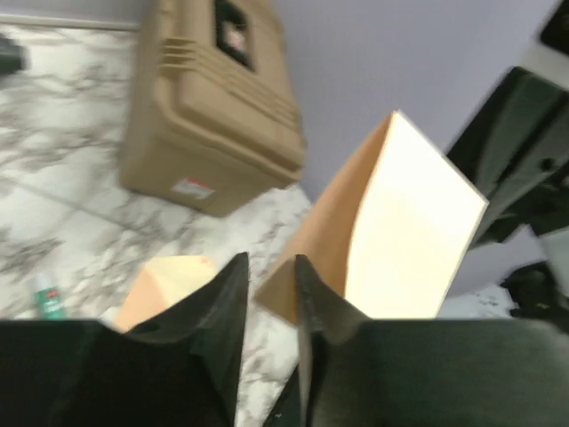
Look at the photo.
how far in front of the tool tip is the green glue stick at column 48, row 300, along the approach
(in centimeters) 9.4 centimeters.
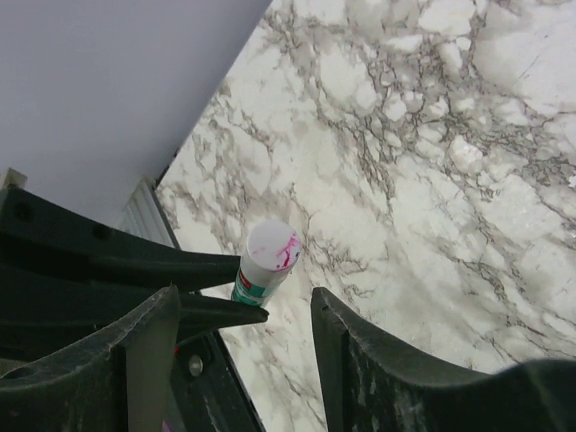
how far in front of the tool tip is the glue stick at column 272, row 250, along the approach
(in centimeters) 0.6 centimeters.
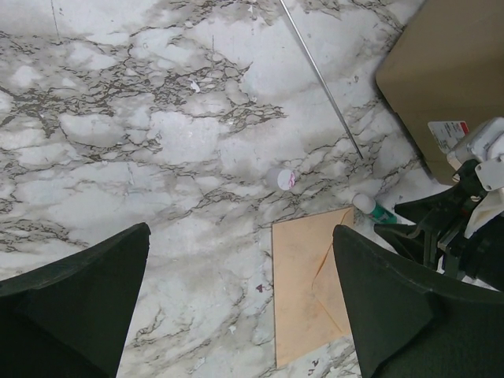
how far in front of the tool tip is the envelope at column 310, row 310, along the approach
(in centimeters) 3.9 centimeters.
